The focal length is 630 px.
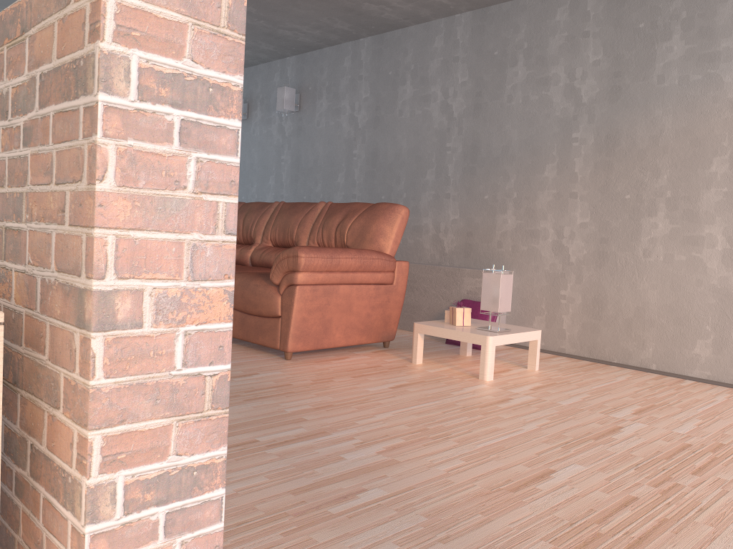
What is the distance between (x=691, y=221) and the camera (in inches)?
146

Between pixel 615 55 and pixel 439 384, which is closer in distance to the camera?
pixel 439 384

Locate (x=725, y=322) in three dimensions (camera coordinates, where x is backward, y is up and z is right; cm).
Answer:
(-358, -27, 202)

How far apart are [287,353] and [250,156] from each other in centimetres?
373

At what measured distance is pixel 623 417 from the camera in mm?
2782

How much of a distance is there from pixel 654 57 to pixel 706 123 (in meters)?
0.53

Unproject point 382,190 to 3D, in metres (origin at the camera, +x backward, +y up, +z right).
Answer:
(-5.44, 0.72, 0.14)

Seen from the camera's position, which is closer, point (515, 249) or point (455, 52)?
point (515, 249)

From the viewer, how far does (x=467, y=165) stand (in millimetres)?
4814

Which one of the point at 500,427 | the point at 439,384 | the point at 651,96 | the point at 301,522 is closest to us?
the point at 301,522

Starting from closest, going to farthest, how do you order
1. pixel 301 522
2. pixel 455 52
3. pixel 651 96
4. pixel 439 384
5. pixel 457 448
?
1. pixel 301 522
2. pixel 457 448
3. pixel 439 384
4. pixel 651 96
5. pixel 455 52

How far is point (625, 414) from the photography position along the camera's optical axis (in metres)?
2.85

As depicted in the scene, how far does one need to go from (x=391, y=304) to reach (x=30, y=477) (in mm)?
3240

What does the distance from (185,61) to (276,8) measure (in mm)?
4566

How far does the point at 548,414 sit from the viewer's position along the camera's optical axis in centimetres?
276

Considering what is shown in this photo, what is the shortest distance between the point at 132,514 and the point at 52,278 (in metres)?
0.33

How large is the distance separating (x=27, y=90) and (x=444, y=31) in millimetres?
4501

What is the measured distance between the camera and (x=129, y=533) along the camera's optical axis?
82 cm

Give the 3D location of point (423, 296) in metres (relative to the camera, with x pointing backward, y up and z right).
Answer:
(-4.90, -0.17, 0.44)

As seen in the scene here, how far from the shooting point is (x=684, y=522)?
174cm

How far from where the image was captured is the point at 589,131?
4.13 meters

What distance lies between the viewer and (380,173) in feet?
17.9

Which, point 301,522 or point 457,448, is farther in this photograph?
point 457,448
